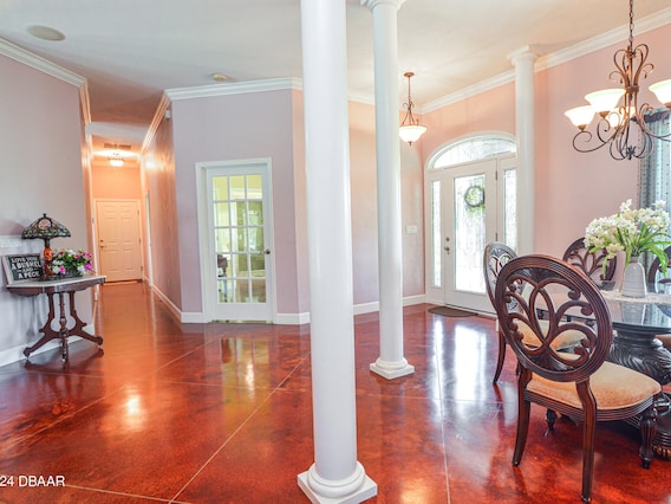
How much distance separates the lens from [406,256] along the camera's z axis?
5.76m

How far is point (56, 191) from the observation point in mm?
4344

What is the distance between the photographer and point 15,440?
7.70ft

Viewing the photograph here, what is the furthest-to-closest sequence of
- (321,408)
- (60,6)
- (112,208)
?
(112,208), (60,6), (321,408)

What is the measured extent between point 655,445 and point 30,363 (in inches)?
193

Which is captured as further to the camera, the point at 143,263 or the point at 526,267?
the point at 143,263

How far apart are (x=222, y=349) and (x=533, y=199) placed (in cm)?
370

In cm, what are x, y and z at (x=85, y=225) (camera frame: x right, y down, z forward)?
(-304, -32, 479)

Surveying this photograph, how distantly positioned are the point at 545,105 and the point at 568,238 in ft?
4.91

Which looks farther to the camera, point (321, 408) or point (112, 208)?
point (112, 208)

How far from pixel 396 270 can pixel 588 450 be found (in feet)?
5.42

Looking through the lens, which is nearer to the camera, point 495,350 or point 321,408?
point 321,408

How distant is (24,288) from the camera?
11.9 ft

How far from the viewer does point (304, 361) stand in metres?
3.54

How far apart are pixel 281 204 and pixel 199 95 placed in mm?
1764

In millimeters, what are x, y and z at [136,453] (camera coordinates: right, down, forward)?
(-1100, 1117, 2165)

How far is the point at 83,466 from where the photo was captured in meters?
2.06

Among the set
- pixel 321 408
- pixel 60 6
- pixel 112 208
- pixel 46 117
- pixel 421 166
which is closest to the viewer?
pixel 321 408

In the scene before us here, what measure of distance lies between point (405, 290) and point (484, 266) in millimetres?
3354

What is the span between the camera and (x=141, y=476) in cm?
197

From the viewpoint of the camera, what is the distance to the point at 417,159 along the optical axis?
581 centimetres

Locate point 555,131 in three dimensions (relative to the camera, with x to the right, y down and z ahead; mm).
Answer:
(2405, -1307, 4078)

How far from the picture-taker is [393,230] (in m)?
2.98
